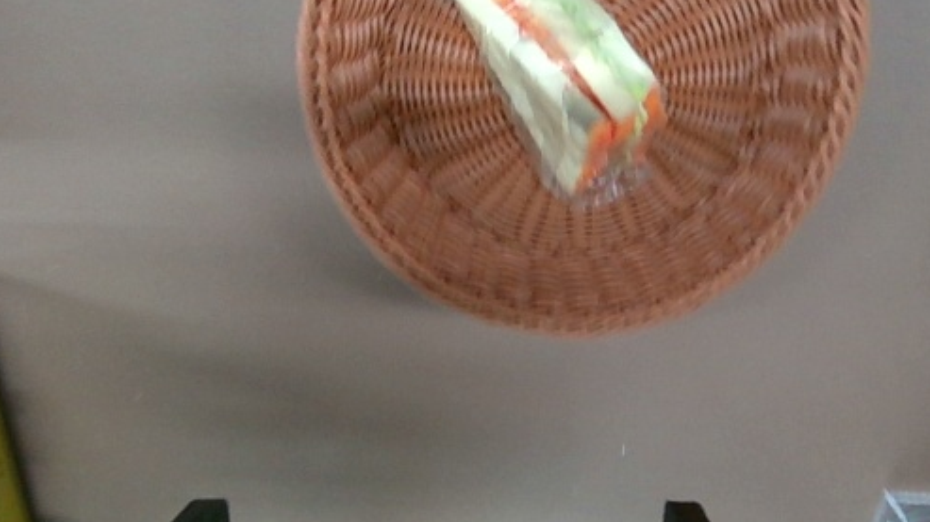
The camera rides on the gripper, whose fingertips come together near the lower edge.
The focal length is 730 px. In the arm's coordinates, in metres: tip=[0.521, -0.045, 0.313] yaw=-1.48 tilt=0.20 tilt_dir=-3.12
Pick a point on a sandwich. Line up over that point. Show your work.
Sandwich: pixel (549, 80)
Spot straight below the gripper: (489, 185)
Gap right in the image ≈ 0.031 m
Gap up in the image ≈ 0.073 m
Image right, in the arm's axes = (cos(yaw), sin(yaw)) = (cos(-1.48), sin(-1.48)) = (0.091, -0.996)
Image up, in the arm's axes = (-sin(yaw), cos(yaw)) = (0.996, 0.091)
Move = gap right × image right + gap up × image up = 0.031 × (0.091, -0.996) + 0.073 × (0.996, 0.091) = (0.076, -0.024) m
Goal = tip + move = (0.521, -0.045) + (0.076, -0.024) = (0.597, -0.069) m
Distance to move = √(0.076² + (-0.024)²) = 0.080 m
Lined up to begin with (within 0.02 m)? 0.080 ≥ 0.02, so no
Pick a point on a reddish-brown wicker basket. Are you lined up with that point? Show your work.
Reddish-brown wicker basket: pixel (747, 98)
Spot straight below the gripper: (489, 185)
Gap right in the image ≈ 0.149 m
Gap up in the image ≈ 0.050 m
Image right, in the arm's axes = (cos(yaw), sin(yaw)) = (cos(-1.48), sin(-1.48)) = (0.091, -0.996)
Image up, in the arm's axes = (-sin(yaw), cos(yaw)) = (0.996, 0.091)
Move = gap right × image right + gap up × image up = 0.149 × (0.091, -0.996) + 0.050 × (0.996, 0.091) = (0.063, -0.144) m
Goal = tip + move = (0.521, -0.045) + (0.063, -0.144) = (0.584, -0.189) m
Distance to move = √(0.063² + (-0.144)²) = 0.157 m
Lined up (within 0.02 m)? 0.157 ≥ 0.02, so no
